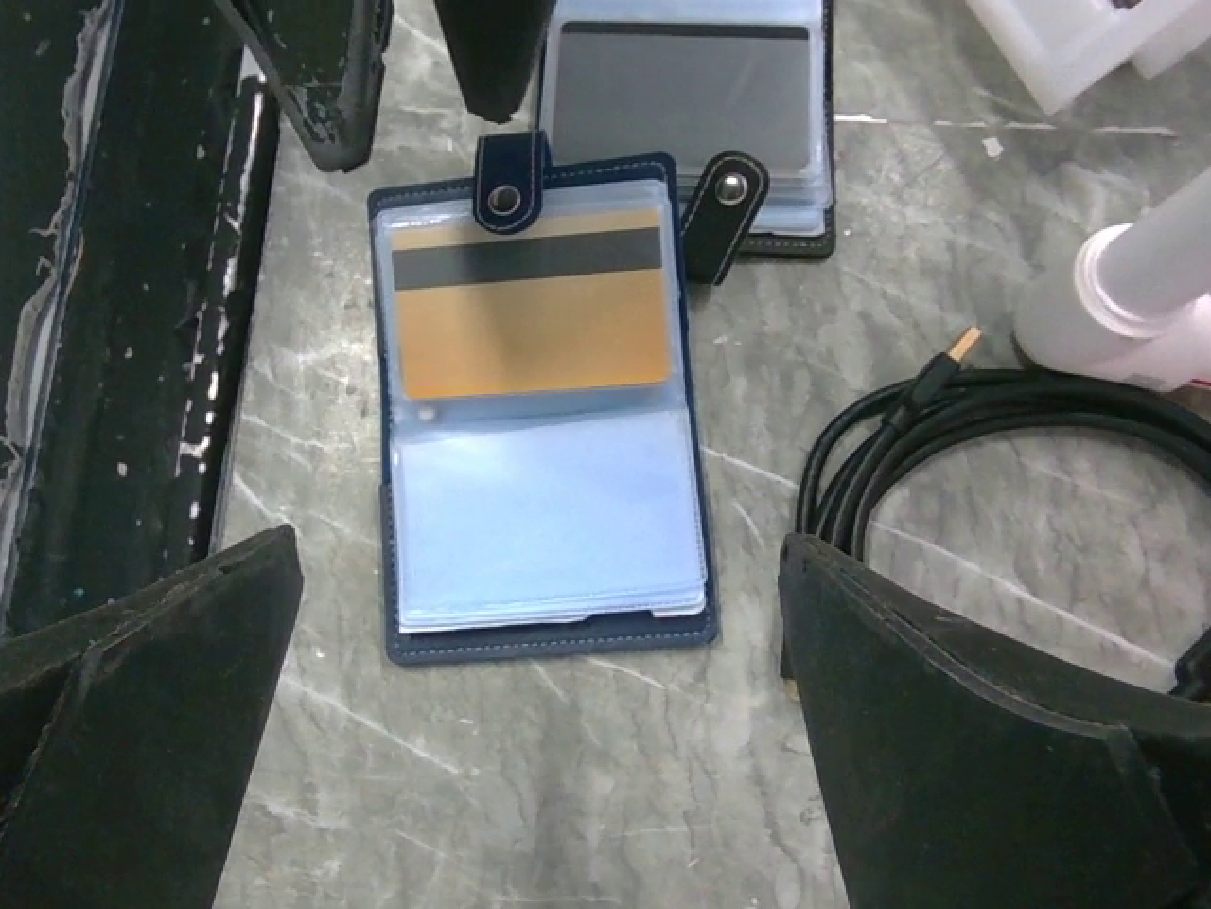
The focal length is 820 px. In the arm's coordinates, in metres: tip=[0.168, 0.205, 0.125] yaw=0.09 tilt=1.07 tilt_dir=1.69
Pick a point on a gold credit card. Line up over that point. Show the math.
Gold credit card: at (530, 311)
Where the gripper would land: (565, 578)
Offset right in the image ≈ -0.011 m
Offset up in the image ≈ 0.083 m
Image right, in the arm's axes = (cos(yaw), sin(yaw)) = (cos(0.09), sin(0.09)) = (0.996, 0.090)
Image up, in the arm's axes = (-sin(yaw), cos(yaw)) = (-0.090, 0.996)
Move = offset right × image right + offset up × image up = -0.011 × (0.996, 0.090) + 0.083 × (-0.090, 0.996) = (-0.018, 0.082) m
New position = tip + move = (0.168, 0.205) + (-0.018, 0.082) = (0.150, 0.287) m
Length of the move = √((-0.018)² + 0.082²) = 0.084 m
Lined up already (within 0.02 m)? 0.084 ≥ 0.02, so no
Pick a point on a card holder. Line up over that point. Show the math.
Card holder: at (542, 500)
Where the gripper would land: (565, 578)
Offset right in the image ≈ -0.008 m
Offset up in the image ≈ 0.024 m
Image right, in the arm's axes = (cos(yaw), sin(yaw)) = (cos(0.09), sin(0.09)) = (0.996, 0.090)
Image up, in the arm's axes = (-sin(yaw), cos(yaw)) = (-0.090, 0.996)
Move = offset right × image right + offset up × image up = -0.008 × (0.996, 0.090) + 0.024 × (-0.090, 0.996) = (-0.010, 0.023) m
New position = tip + move = (0.168, 0.205) + (-0.010, 0.023) = (0.158, 0.228) m
Length of the move = √((-0.010)² + 0.023²) = 0.025 m
Lined up already (within 0.02 m)? 0.025 ≥ 0.02, so no
